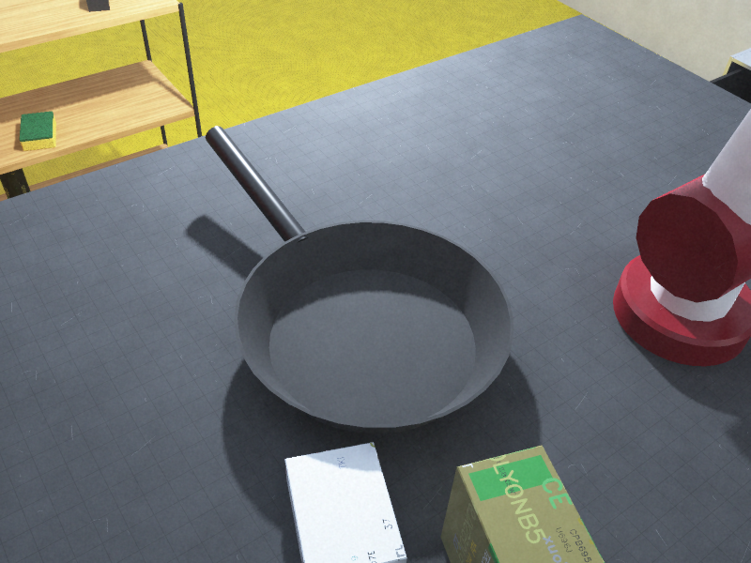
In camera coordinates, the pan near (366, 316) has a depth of 26.8 inches.
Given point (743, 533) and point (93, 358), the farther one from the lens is point (93, 358).
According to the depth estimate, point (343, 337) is 26.1 inches from the camera.
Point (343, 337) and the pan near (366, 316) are 1.3 inches apart.
